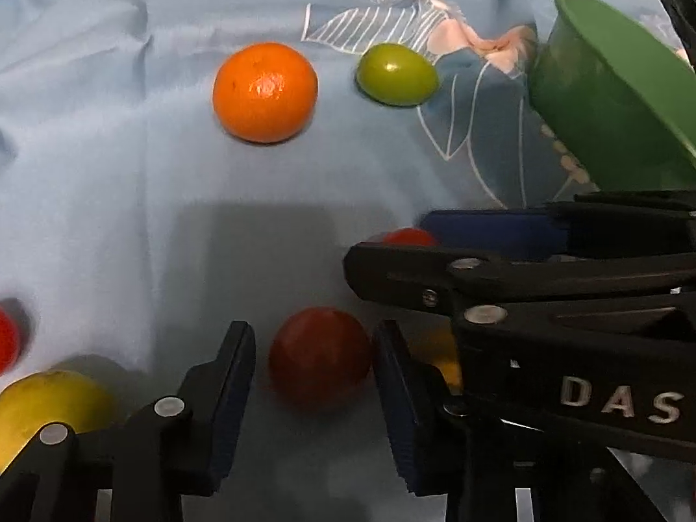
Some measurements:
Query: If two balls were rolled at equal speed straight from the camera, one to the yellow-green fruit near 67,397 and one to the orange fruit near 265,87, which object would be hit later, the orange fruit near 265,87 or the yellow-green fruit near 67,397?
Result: the orange fruit
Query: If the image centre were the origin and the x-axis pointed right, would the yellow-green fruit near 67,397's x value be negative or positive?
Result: negative
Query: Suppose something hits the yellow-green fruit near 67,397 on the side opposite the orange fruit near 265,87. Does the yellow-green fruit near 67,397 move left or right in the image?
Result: right
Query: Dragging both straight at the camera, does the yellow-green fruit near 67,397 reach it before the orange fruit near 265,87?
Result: yes
